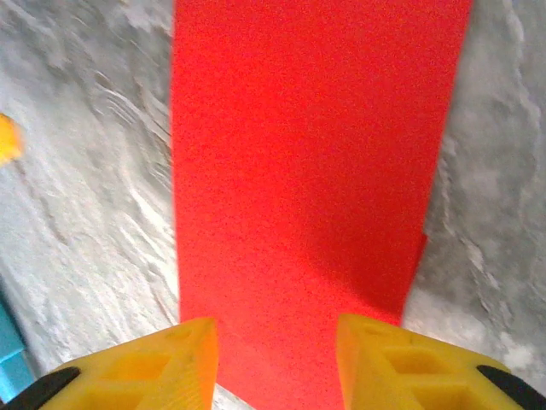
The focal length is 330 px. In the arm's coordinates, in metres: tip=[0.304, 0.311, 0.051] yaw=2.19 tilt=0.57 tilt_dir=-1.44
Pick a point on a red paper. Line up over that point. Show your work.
Red paper: at (310, 104)
Where the gripper would land: (322, 286)
Gap right in the image ~ -0.004 m
Gap up in the image ~ 0.064 m
Image right, in the arm's axes = (cos(yaw), sin(yaw)) = (cos(2.19), sin(2.19)) = (-0.580, 0.814)
Image up, in the arm's axes = (-sin(yaw), cos(yaw)) = (-0.814, -0.580)
Move = gap right * image right + gap up * image up = -0.004 * (-0.580, 0.814) + 0.064 * (-0.814, -0.580) = (-0.050, -0.040) m
Target = tip + move = (0.304, 0.311) + (-0.050, -0.040) = (0.254, 0.271) m
Length of the move = sqrt((-0.050)**2 + (-0.040)**2) = 0.064 m
Lined up to begin with (within 0.02 m)? 0.064 >= 0.02, so no
